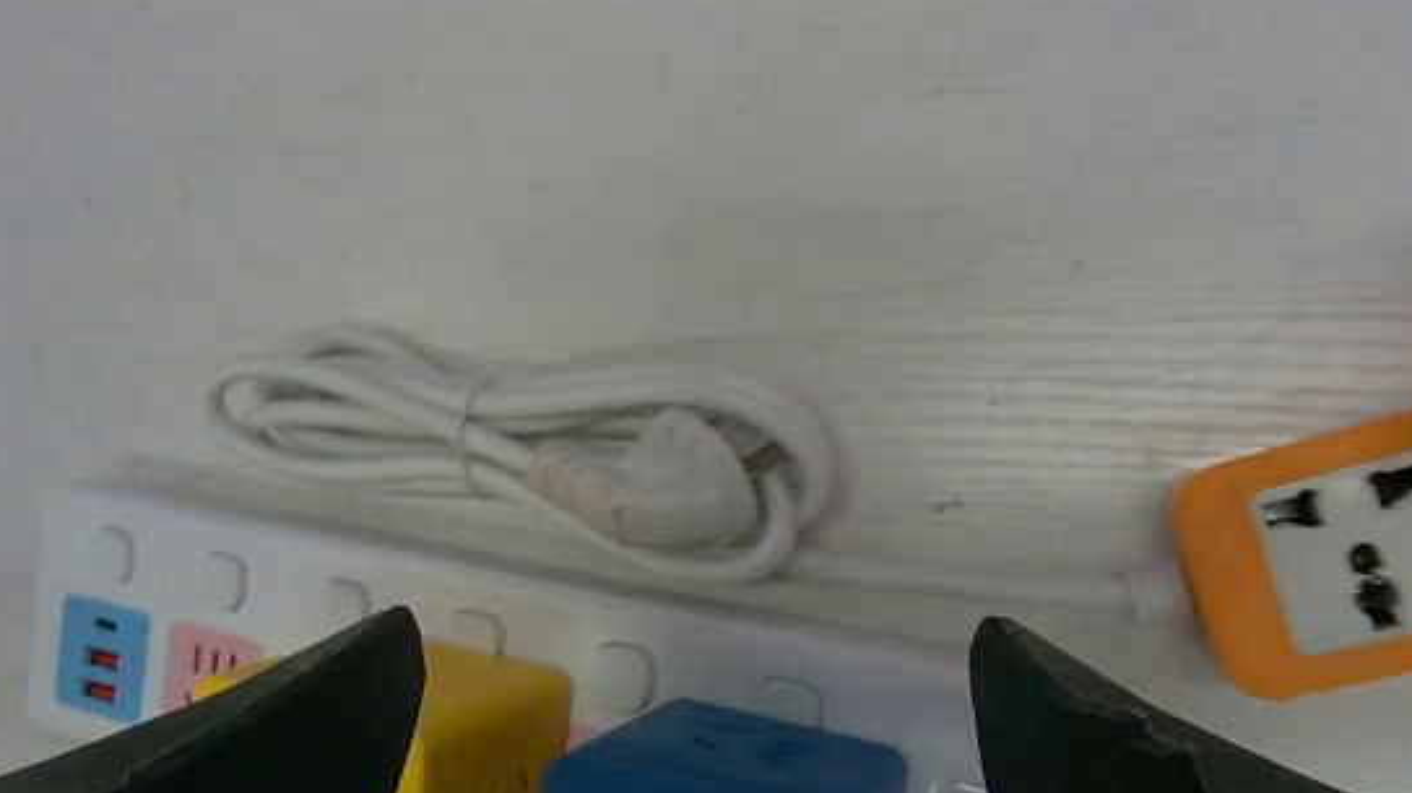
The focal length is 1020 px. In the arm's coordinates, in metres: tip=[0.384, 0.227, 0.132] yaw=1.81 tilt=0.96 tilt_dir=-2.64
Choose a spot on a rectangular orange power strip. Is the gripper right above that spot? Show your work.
Rectangular orange power strip: at (1345, 555)
Going straight down, the gripper lands at: (866, 602)
Gap right in the picture ~ 0.102 m
Gap up in the picture ~ 0.012 m
Picture right, in the arm's axes = (cos(yaw), sin(yaw)) = (cos(1.81), sin(1.81)) = (-0.237, 0.972)
Picture up, in the arm's axes = (-sin(yaw), cos(yaw)) = (-0.972, -0.237)
Move = gap right * picture right + gap up * picture up = 0.102 * (-0.237, 0.972) + 0.012 * (-0.972, -0.237) = (-0.036, 0.096) m
Target = tip + move = (0.384, 0.227) + (-0.036, 0.096) = (0.348, 0.323) m
Distance to move = sqrt((-0.036)**2 + 0.096**2) = 0.103 m
Lined up (within 0.02 m)? 0.103 >= 0.02, so no
